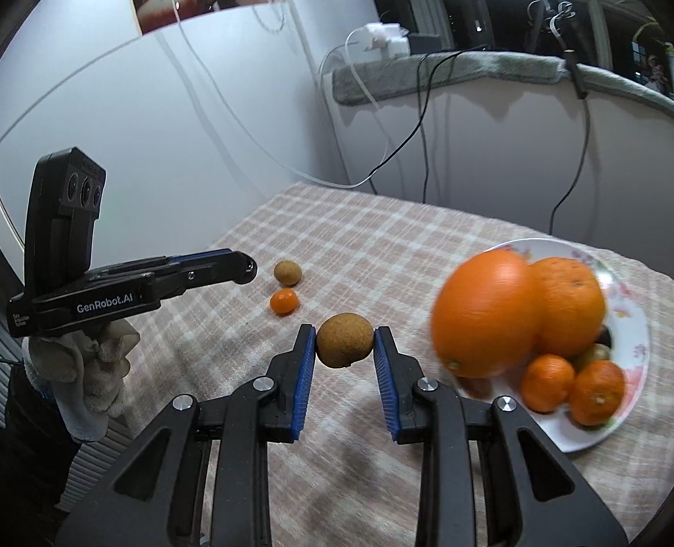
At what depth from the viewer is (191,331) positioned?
10.80 inches

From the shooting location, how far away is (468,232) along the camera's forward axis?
27.1cm

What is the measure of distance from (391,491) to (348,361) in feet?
0.329

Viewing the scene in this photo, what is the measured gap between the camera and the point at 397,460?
0.136 metres

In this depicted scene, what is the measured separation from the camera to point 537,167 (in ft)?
0.995

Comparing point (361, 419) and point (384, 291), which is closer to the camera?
point (361, 419)

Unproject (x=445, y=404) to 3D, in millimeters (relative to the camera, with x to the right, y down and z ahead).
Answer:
(32, 39, 68)

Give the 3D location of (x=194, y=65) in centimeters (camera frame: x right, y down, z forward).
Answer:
(-23.2, -33.1, 28.4)

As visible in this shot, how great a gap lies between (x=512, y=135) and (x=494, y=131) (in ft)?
0.104

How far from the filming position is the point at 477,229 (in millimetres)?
270

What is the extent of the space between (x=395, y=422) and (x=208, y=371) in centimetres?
22.1

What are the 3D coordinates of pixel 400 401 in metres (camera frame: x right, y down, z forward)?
(0.019, 0.039, 0.073)

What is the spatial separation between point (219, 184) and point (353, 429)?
1.359 ft

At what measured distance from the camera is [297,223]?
0.384m

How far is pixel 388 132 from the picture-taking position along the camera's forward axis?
0.457 metres

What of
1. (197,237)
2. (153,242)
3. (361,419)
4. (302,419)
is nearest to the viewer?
(302,419)

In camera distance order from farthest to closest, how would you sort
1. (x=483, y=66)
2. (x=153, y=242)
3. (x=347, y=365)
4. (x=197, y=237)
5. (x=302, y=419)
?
(x=197, y=237) → (x=153, y=242) → (x=483, y=66) → (x=347, y=365) → (x=302, y=419)

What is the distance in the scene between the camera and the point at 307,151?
0.518 m

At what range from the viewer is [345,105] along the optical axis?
0.456 metres

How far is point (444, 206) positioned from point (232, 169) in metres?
0.407

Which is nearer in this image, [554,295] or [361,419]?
[554,295]

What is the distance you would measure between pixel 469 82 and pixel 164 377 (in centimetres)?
56.0

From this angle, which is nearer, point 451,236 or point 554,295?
point 554,295
